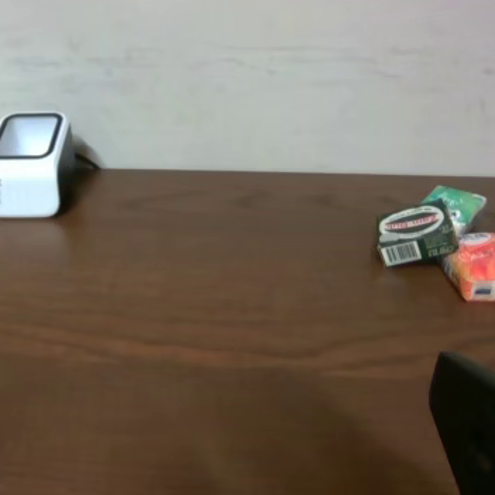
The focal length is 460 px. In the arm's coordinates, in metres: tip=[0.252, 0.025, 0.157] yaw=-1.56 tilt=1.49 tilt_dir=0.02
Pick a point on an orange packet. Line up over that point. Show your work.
Orange packet: pixel (488, 270)
Going straight down, the gripper lands: below the picture
Error right in the picture ≈ 0.243 m
Error up in the picture ≈ 0.246 m
Picture right, in the arm's axes = (cos(yaw), sin(yaw)) = (cos(-1.56), sin(-1.56)) = (0.011, -1.000)
Picture up, in the arm's axes = (-sin(yaw), cos(yaw)) = (1.000, 0.011)
Move = error right × picture right + error up × picture up = 0.243 × (0.011, -1.000) + 0.246 × (1.000, 0.011) = (0.249, -0.240) m
Goal = tip + move = (0.252, 0.025) + (0.249, -0.240) = (0.501, -0.215) m
Distance to move = √(0.249² + (-0.240)²) = 0.346 m
Lined up to begin with (within 0.02 m)? 0.346 ≥ 0.02, so no
